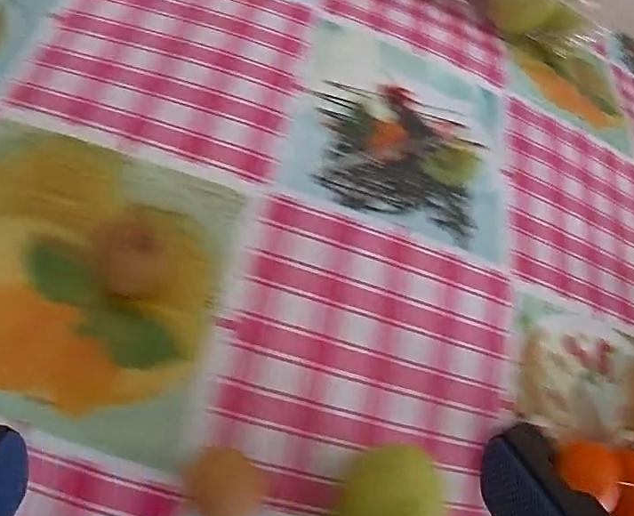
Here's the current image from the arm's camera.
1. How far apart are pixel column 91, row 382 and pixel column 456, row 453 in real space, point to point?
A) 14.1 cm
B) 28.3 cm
A
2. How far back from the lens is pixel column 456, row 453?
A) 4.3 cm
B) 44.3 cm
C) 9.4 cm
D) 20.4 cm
D
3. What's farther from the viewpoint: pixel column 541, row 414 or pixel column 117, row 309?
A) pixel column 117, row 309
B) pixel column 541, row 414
B
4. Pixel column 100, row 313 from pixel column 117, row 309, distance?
0.6 cm
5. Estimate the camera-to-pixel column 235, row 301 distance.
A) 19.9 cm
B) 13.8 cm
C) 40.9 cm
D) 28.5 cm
A
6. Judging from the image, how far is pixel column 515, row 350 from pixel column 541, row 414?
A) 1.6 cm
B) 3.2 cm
B
